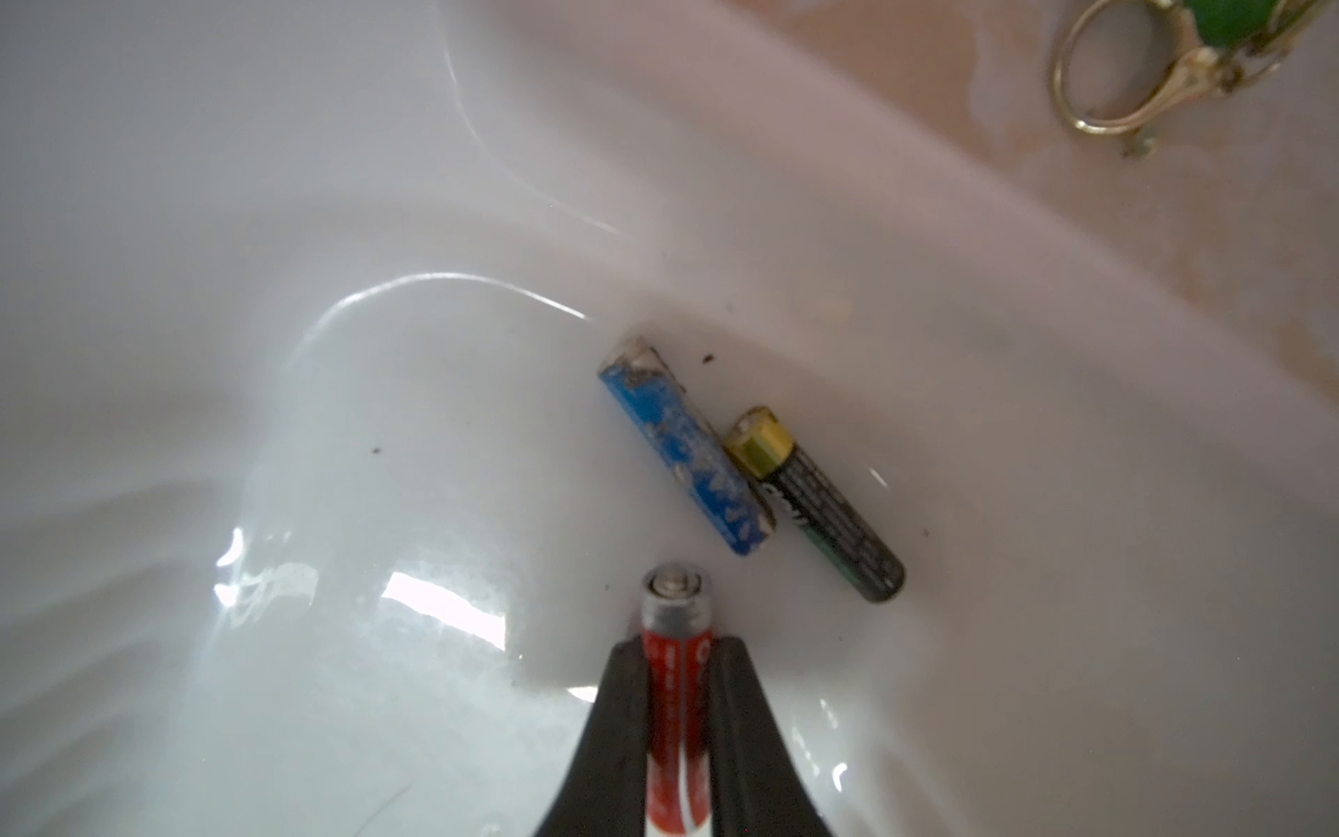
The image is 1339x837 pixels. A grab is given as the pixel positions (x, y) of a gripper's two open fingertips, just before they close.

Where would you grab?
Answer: [[669, 564], [833, 395]]

